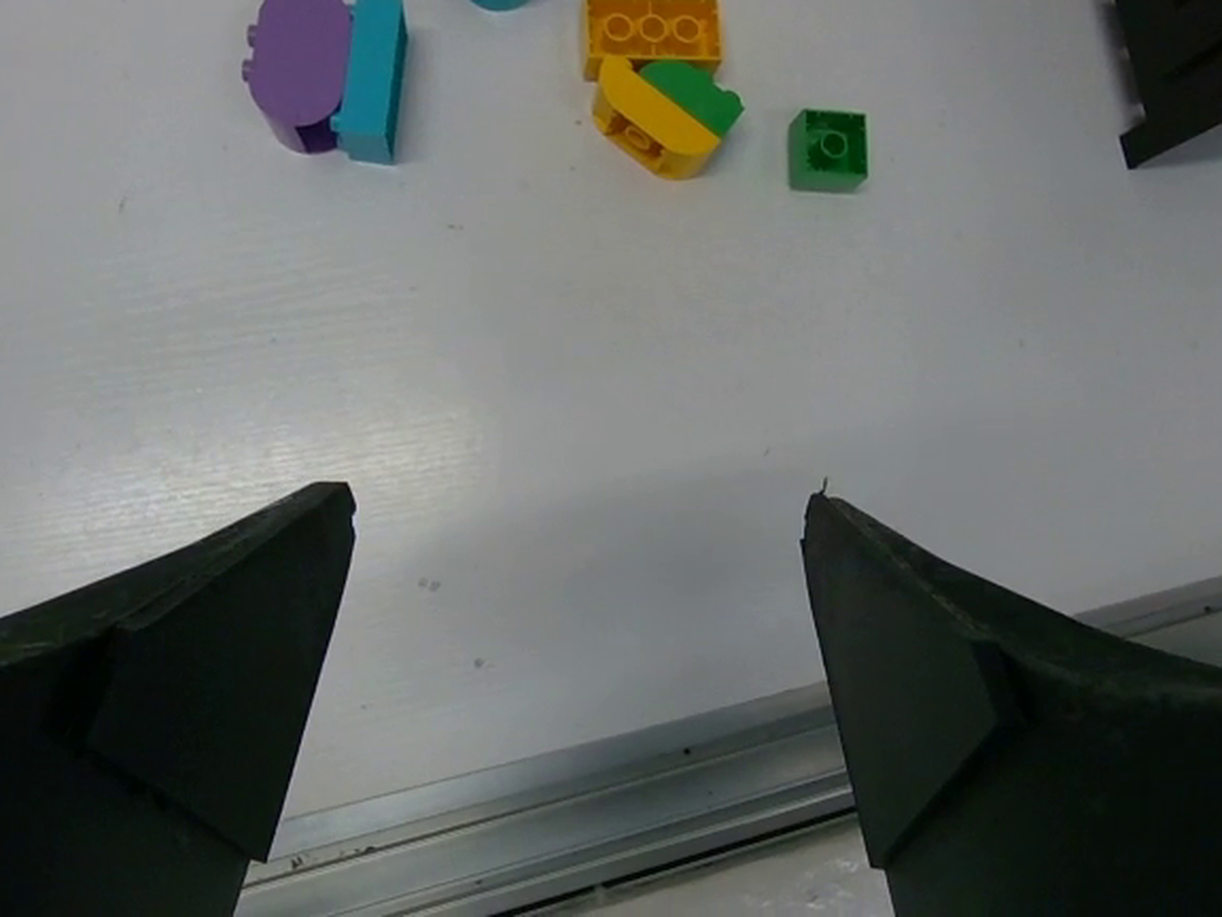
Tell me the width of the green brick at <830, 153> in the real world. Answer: around 37 mm
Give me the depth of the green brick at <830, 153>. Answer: around 388 mm
